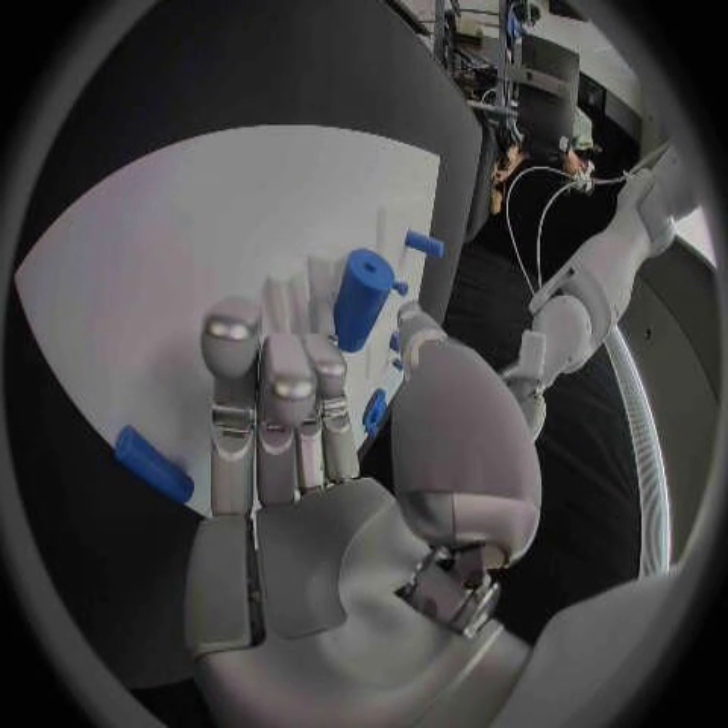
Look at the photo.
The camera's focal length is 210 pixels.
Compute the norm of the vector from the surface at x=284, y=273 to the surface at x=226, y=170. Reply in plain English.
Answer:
It comes to 5.8 centimetres.
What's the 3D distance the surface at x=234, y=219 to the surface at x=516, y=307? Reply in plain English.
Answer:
They're about 222.0 centimetres apart.
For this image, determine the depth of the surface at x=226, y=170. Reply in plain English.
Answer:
Estimated at 6.5 centimetres.
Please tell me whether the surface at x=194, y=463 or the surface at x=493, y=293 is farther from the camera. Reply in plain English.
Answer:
My answer is the surface at x=493, y=293.
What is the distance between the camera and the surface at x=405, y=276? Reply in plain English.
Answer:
That's 25.9 centimetres.
